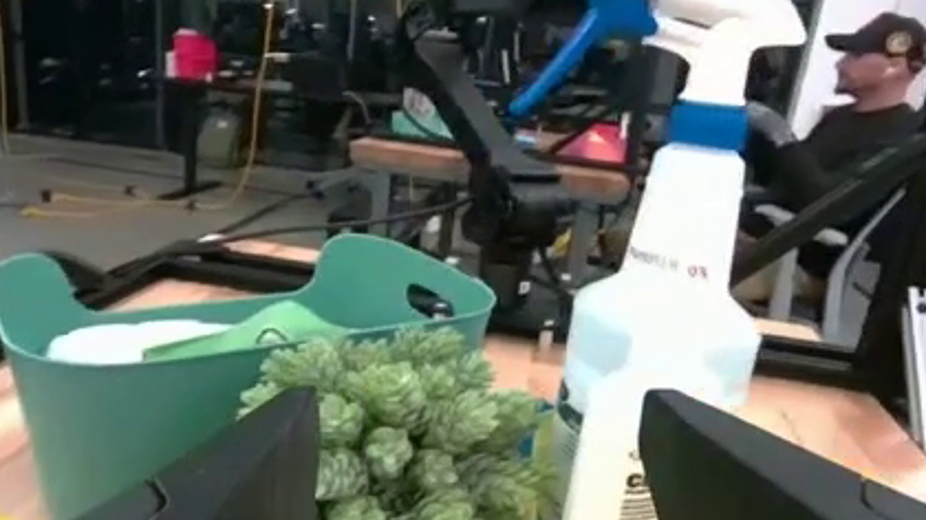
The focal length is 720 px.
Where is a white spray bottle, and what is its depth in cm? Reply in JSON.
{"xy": [664, 336], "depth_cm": 30.9}
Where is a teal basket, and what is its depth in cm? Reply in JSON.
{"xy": [115, 415], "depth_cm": 31.9}
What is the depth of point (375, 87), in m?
4.216
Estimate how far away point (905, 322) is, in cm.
64.0
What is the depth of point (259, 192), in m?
4.667
